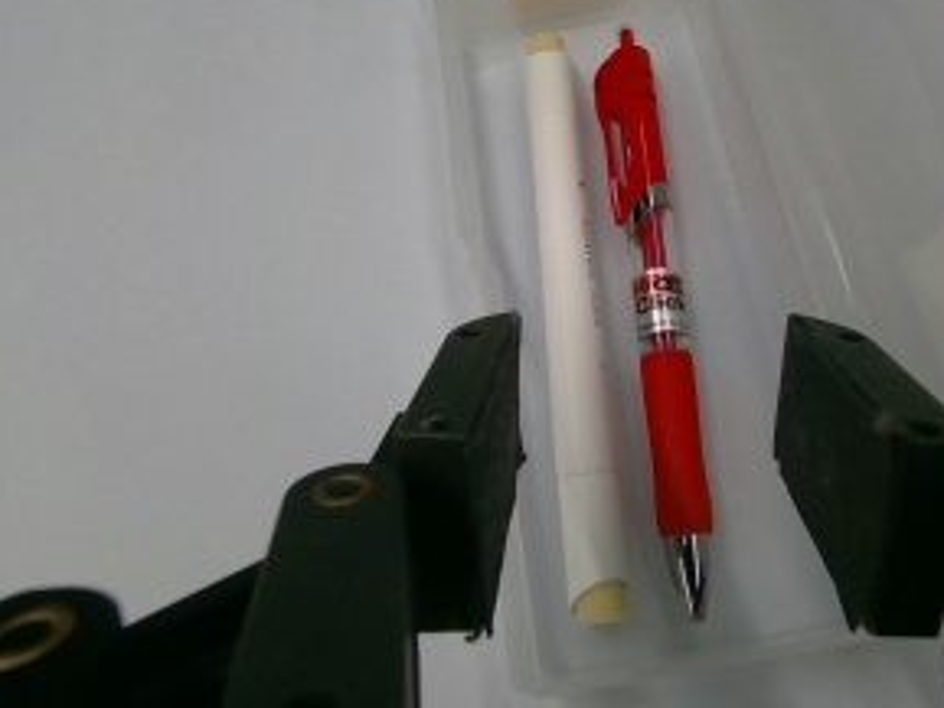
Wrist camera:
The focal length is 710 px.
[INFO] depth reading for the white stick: 163 millimetres
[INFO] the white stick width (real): 12 millimetres
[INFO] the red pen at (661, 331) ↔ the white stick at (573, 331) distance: 20 millimetres
